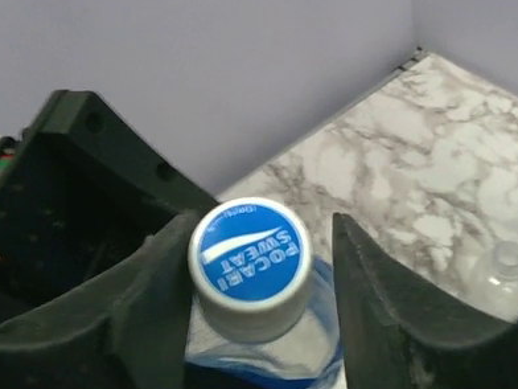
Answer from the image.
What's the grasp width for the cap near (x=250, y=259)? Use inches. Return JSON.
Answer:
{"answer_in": 1.1}
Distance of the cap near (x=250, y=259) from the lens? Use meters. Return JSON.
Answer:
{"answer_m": 0.125}
